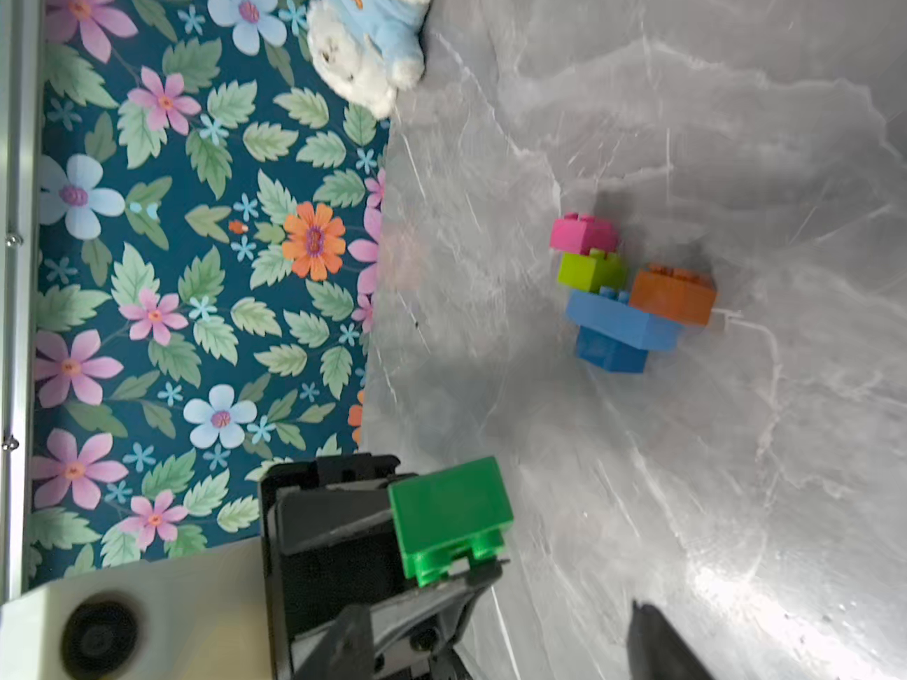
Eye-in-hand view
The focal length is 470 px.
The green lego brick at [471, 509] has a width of 3.4 centimeters.
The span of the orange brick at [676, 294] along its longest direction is 4.2 centimeters.
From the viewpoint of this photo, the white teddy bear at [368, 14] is 53.9 centimeters away.
